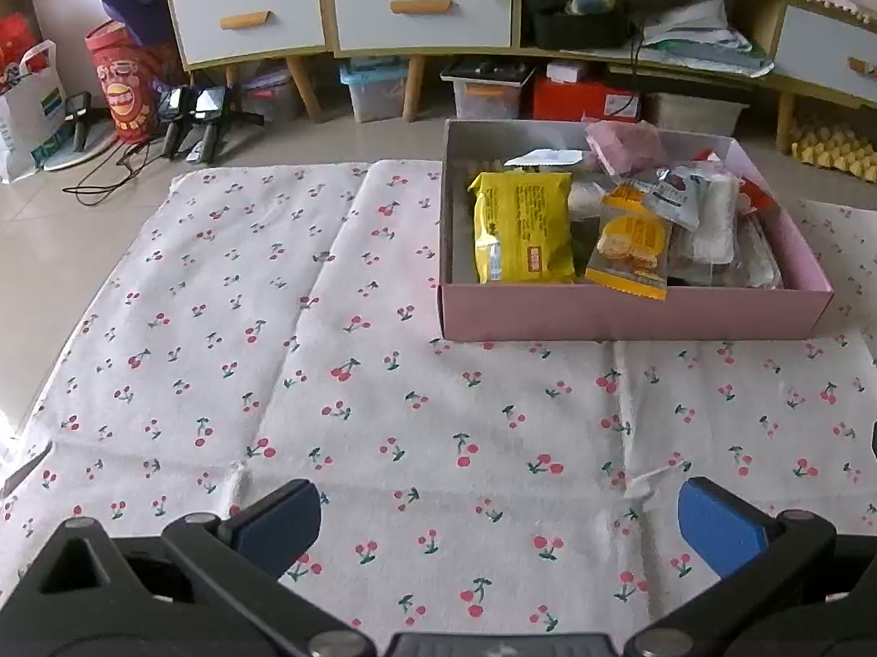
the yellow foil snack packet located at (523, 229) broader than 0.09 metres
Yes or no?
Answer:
no
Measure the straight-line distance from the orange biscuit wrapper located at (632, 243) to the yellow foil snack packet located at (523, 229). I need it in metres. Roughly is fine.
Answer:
Estimated: 0.06 metres.
